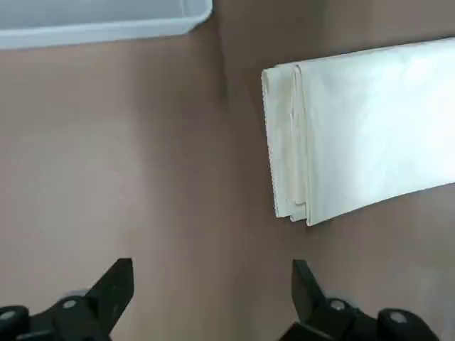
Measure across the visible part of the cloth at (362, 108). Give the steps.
Real size ≈ 24.3 cm
Edges: (354, 52), (376, 202)
Apparent size = sqrt((376 - 354)^2 + (202 - 52)^2) = 152 px
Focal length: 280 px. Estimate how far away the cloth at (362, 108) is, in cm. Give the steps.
Distance = focal length * real size / apparent size = 280 * 24.3 / 152 = 44.8 cm
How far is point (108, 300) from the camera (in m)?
0.11
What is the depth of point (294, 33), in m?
0.38
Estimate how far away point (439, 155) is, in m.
0.48
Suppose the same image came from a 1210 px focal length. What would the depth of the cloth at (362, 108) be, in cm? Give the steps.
Distance = focal length * real size / apparent size = 1210 * 24.3 / 152 = 193.4 cm
